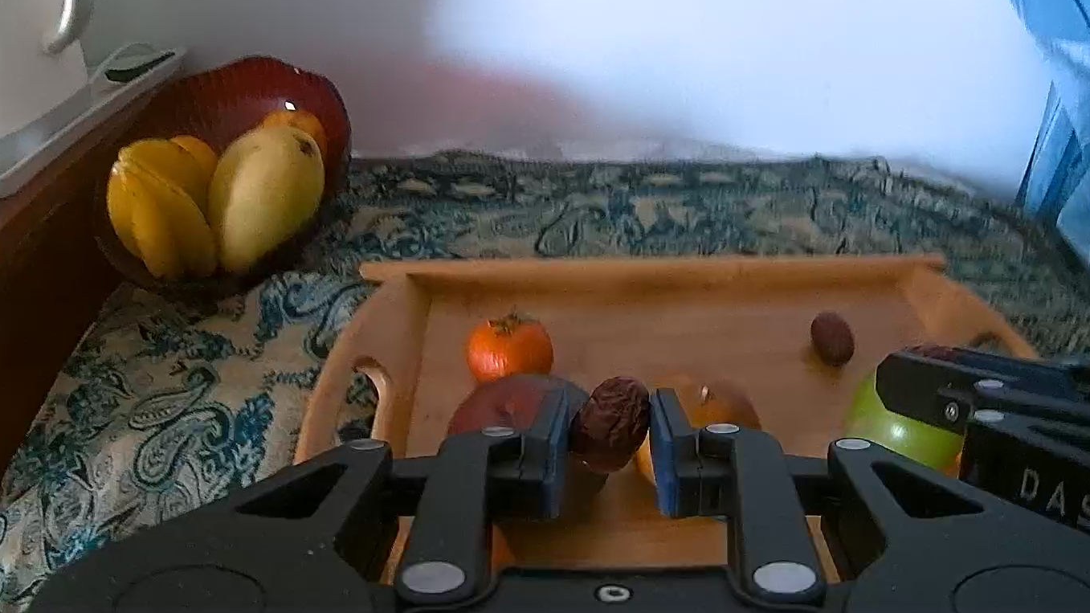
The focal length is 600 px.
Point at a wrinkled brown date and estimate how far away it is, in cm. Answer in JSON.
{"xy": [609, 424], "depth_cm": 13.9}
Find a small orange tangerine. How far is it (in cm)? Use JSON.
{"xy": [509, 346], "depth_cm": 27.2}
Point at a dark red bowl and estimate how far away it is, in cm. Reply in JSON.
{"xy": [238, 105], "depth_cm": 41.5}
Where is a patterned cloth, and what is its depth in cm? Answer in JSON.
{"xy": [173, 394], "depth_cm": 26.8}
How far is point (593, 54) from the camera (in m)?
0.566
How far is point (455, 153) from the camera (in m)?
0.537
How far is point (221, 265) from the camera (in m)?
0.346
